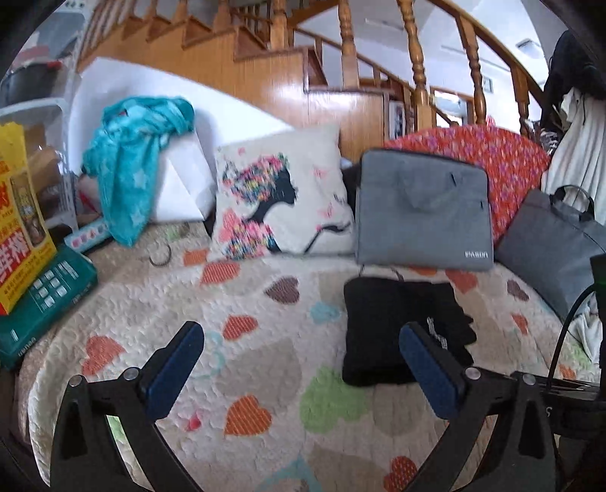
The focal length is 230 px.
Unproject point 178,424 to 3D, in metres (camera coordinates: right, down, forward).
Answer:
(-0.145, 0.201, 0.191)

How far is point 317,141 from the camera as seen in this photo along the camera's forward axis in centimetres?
54.9

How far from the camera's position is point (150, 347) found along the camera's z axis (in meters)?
0.30

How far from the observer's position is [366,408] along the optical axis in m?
0.22

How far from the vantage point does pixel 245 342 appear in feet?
1.10

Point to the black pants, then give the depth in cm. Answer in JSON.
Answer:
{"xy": [383, 329], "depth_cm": 27.6}

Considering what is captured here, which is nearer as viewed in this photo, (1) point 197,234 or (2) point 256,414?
(2) point 256,414

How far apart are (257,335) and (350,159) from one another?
1.903 feet

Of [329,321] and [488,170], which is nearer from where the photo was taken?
[329,321]

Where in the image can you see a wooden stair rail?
[412, 56]

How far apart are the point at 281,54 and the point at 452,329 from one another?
0.87m

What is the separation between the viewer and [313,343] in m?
0.33

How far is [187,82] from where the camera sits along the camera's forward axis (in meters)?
0.63

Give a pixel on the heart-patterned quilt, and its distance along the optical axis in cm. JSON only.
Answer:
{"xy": [264, 363], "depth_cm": 30.0}

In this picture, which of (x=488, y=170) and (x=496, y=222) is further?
(x=496, y=222)

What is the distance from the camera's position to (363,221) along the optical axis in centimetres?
51.7

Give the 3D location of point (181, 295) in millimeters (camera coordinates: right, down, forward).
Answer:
(-246, 83, 427)

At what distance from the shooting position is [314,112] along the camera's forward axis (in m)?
0.63

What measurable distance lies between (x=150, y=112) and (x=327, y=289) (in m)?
0.66

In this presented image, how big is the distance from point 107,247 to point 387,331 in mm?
668
